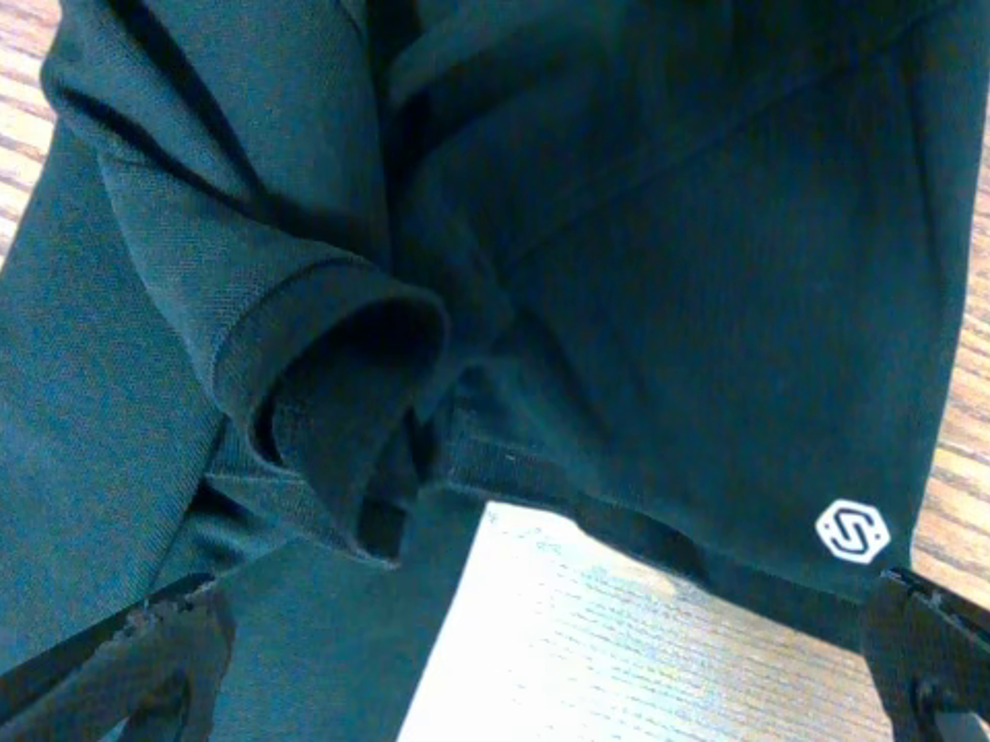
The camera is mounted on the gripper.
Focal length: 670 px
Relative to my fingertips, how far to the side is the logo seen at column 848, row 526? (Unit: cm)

Right by 8.5 centimeters

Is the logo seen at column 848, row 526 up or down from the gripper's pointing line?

Down

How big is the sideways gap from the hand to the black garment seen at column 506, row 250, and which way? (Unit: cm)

Left by 1.1 centimeters

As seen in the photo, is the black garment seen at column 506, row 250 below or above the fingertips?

Above

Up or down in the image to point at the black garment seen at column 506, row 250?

Up

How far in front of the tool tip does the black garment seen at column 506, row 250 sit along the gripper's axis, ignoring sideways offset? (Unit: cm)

10.2 centimeters

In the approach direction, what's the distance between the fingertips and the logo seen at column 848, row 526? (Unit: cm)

8.0 centimeters

